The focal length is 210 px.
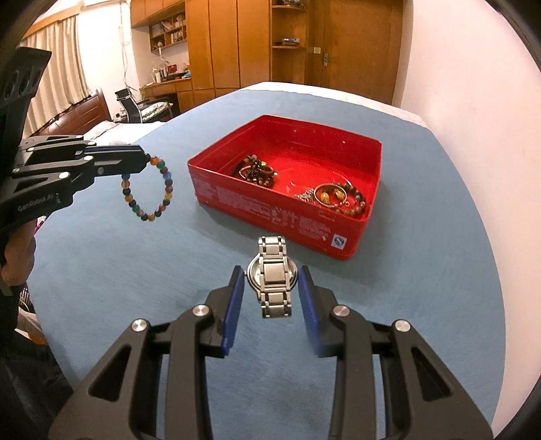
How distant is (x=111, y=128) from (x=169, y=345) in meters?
2.829

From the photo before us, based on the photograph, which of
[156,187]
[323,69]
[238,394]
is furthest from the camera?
[323,69]

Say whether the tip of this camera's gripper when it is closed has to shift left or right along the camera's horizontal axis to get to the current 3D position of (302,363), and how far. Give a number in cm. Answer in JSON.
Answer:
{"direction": "right", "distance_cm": 2.8}

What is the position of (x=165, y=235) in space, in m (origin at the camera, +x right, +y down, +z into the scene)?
(-0.147, 0.019, 0.262)

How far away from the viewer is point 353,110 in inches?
26.86

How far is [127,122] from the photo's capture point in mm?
1978

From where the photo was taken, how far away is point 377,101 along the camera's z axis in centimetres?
195.6

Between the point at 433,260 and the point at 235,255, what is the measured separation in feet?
0.908

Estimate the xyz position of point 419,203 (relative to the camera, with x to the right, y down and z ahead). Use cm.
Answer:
(27.1, -3.3, 30.9)

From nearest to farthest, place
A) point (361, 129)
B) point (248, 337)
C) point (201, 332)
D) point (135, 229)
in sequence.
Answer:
point (201, 332) → point (248, 337) → point (135, 229) → point (361, 129)

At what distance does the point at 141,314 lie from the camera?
0.598 ft

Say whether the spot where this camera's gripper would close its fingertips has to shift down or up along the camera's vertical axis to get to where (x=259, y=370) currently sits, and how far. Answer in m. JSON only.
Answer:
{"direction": "down", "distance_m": 0.098}

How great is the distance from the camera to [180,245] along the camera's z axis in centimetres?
25.1

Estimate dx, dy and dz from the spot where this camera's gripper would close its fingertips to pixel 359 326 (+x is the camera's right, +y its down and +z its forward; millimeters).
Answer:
(33, 4, -62)

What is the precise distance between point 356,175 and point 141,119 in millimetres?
2396

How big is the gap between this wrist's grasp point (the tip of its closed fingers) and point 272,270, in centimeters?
1.8

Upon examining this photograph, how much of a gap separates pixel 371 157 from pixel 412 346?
35.9 centimetres

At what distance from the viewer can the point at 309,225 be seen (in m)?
0.222

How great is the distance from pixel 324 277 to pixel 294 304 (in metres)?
0.047

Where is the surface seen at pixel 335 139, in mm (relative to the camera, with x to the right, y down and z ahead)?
(123, -158, 361)

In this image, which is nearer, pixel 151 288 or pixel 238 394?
pixel 238 394

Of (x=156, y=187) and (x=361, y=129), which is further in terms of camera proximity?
(x=361, y=129)

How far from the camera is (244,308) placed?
197 millimetres

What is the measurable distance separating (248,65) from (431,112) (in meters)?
1.837

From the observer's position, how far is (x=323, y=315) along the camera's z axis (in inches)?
3.07

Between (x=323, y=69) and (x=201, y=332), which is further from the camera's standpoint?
(x=323, y=69)

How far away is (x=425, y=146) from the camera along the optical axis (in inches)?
20.30
